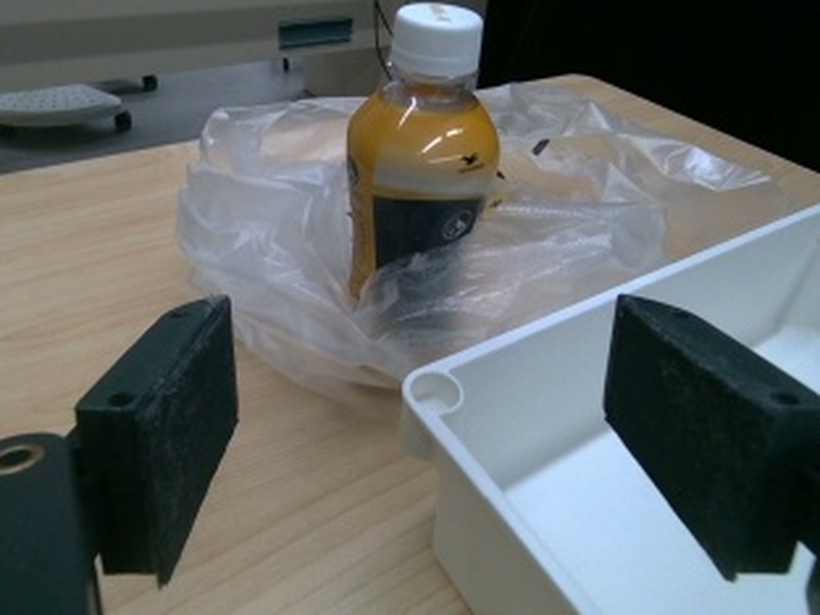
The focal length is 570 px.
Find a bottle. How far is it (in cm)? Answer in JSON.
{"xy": [421, 135], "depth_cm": 19.6}
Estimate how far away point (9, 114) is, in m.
1.603
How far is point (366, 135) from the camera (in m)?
0.204
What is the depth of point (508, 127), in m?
0.365
